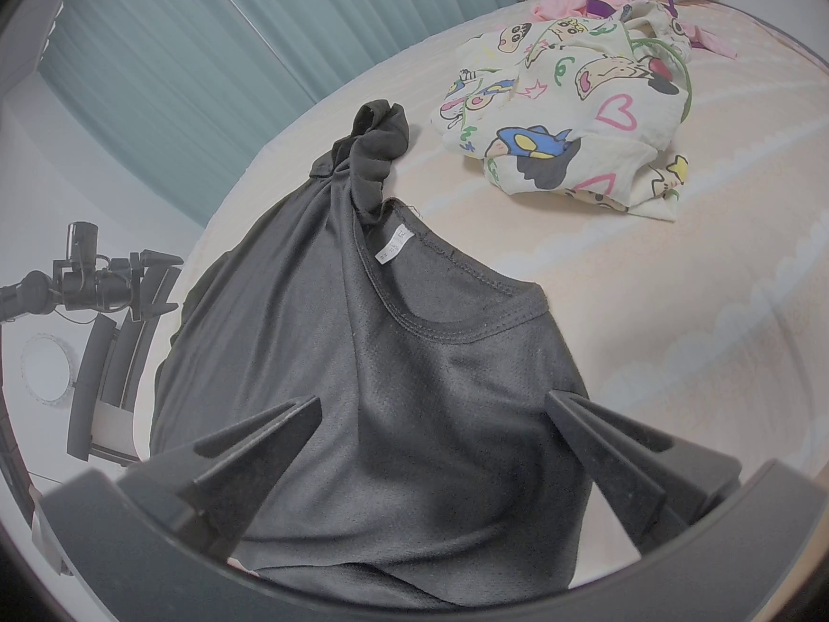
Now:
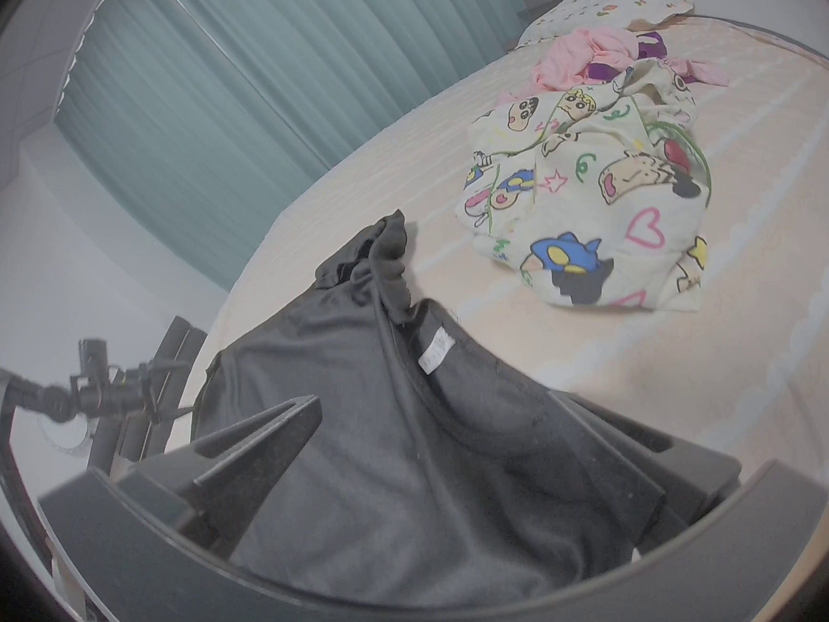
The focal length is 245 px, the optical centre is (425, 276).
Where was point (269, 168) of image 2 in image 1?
[255, 101]
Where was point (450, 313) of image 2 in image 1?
[412, 210]
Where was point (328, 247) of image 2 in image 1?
[305, 168]
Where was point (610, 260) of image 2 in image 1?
[577, 140]
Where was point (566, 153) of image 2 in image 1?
[546, 60]
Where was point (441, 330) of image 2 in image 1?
[402, 226]
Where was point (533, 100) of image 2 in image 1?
[526, 25]
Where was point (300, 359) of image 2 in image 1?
[264, 268]
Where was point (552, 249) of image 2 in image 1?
[520, 137]
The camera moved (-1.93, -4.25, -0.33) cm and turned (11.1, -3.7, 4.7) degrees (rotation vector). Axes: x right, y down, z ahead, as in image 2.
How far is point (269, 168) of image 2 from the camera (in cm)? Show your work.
Same point in image 1: (255, 101)
Lens distortion: too large to triangulate
Depth ~ 139.9 cm
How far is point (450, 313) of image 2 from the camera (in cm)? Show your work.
Same point in image 1: (412, 210)
Lens distortion: small
With the camera's turn undone = (412, 210) rotated by (-11.1, 3.7, -4.7) degrees = (425, 260)
Parallax in y = 260 - 313 = -53 px
Pixels from centre = 260 - 276 = -16 px
Depth = (focal length * move down - pixels from centre * move ahead) / parallax = (245 * (-4.25) - (-16) * (-0.33)) / (-53) = (-1041.25 - 5.28) / (-53) = -1046.53 / (-53) = 19.7 cm
